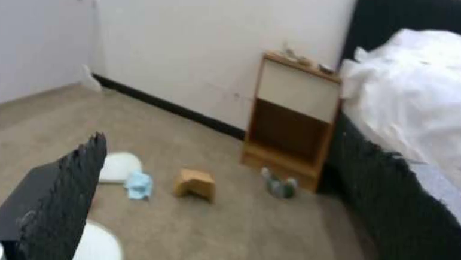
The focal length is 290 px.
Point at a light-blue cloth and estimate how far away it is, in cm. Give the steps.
Pixel: (139, 183)
Endpoints: (124, 185), (152, 185)
Span in pixels = 152 - 124 = 28 px
Real span: about 9.8 cm
Distance from the camera = focal length * real span / span in pixels = 290 * 9.8 / 28 = 101.5 cm
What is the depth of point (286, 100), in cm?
139.8
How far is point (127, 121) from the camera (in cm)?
155.1
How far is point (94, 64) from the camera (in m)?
1.92
